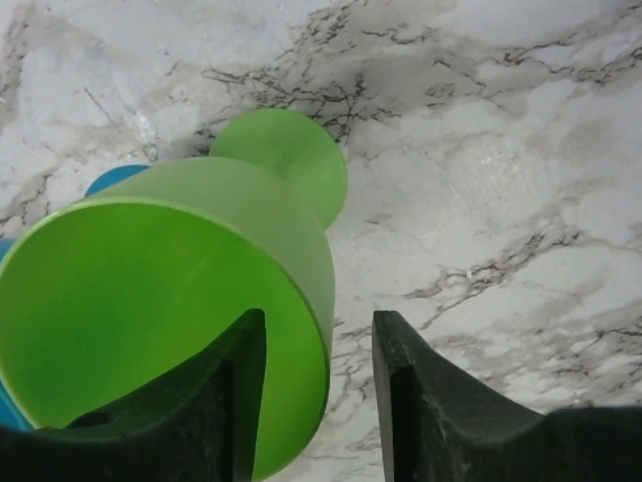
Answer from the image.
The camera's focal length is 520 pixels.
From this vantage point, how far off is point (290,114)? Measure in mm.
261 mm

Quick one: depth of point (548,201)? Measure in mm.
266 mm

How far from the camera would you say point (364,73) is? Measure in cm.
25.1 cm

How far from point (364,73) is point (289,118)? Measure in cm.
4.3 cm

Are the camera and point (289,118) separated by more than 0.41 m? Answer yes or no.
No

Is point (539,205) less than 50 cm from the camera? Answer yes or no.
Yes

